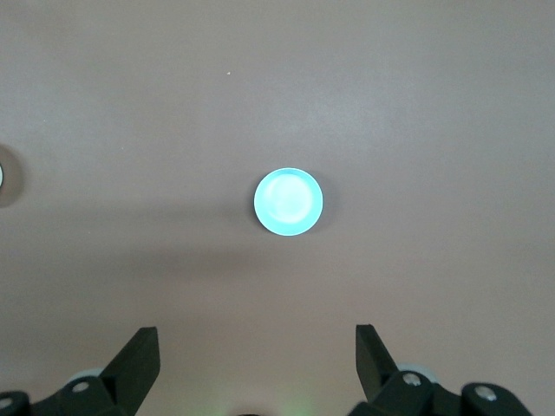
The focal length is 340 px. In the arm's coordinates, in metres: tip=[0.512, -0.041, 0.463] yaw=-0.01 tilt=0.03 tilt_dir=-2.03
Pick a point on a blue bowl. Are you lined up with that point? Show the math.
Blue bowl: at (288, 195)
Spot straight below the gripper: (274, 206)
Offset right in the picture ≈ 0.025 m
Offset up in the picture ≈ 0.020 m
Picture right, in the arm's axes = (cos(yaw), sin(yaw)) = (cos(-0.01), sin(-0.01)) = (1.000, -0.010)
Picture up, in the arm's axes = (-sin(yaw), cos(yaw)) = (0.010, 1.000)
Move = offset right × picture right + offset up × picture up = 0.025 × (1.000, -0.010) + 0.020 × (0.010, 1.000) = (0.025, 0.020) m
Goal = tip + move = (0.512, -0.041) + (0.025, 0.020) = (0.537, -0.021) m
Length of the move = √(0.025² + 0.020²) = 0.032 m
Lined up (within 0.02 m)? 0.032 ≥ 0.02, so no
